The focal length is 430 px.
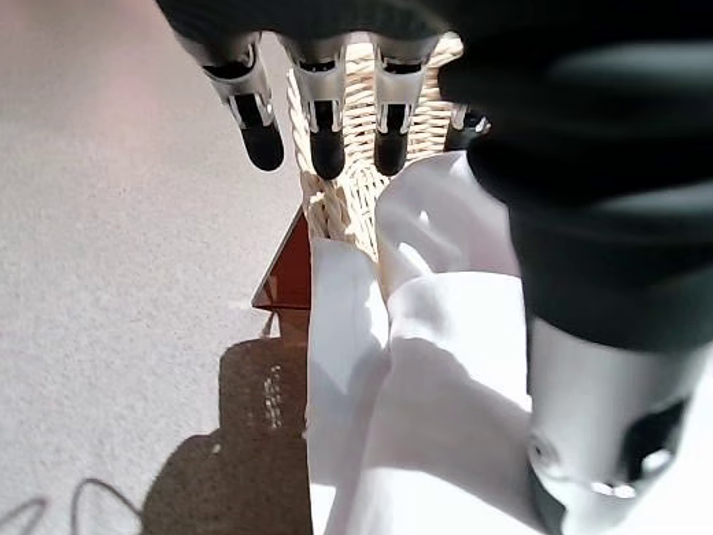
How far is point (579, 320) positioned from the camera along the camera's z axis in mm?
67

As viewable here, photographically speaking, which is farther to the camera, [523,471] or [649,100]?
[523,471]

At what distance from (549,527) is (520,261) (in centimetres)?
7.5

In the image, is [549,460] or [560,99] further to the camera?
[549,460]

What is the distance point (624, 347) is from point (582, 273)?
0.015 meters

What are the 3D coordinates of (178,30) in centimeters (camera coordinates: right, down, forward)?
(-3.1, -4.2, 7.7)

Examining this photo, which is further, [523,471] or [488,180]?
[523,471]

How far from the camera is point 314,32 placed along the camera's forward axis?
0.236ft

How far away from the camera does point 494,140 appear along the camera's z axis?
63 mm

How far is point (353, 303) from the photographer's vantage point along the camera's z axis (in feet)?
0.516

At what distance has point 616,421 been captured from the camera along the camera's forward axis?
0.249 ft

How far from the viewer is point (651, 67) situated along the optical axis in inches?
1.76

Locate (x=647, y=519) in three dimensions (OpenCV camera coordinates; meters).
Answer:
(0.078, 0.067, 0.115)

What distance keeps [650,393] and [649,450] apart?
1.7 cm

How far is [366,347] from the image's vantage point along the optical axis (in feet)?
0.474

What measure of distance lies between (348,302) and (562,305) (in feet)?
0.319

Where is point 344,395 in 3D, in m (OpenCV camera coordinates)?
(-0.004, 0.041, 0.133)

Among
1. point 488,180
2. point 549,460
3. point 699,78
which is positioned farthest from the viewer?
point 549,460

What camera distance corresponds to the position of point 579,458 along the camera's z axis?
85mm

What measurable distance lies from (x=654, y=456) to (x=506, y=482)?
0.039 meters

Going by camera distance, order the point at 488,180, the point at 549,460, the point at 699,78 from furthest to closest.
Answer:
1. the point at 549,460
2. the point at 488,180
3. the point at 699,78

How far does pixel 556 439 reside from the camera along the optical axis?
8.6 centimetres

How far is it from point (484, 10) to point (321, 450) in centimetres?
11.1
